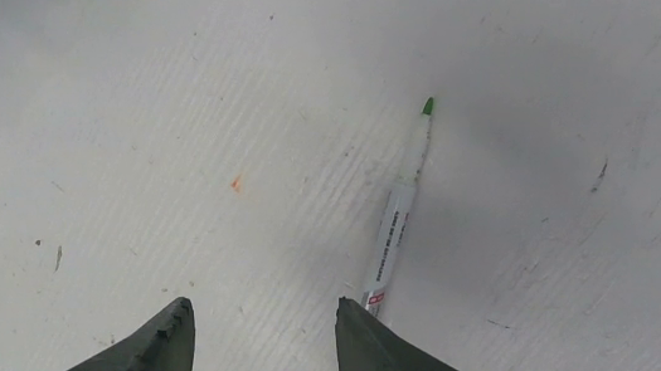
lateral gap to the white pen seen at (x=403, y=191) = right by 58 millimetres
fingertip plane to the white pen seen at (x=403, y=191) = 71 millimetres
